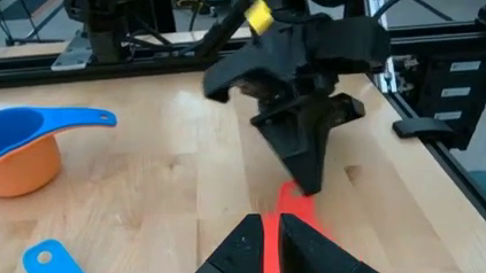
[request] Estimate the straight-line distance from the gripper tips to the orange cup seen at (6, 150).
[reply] ~0.287 m
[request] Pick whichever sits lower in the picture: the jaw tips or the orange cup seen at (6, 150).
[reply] the jaw tips
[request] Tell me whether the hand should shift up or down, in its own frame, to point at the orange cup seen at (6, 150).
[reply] down
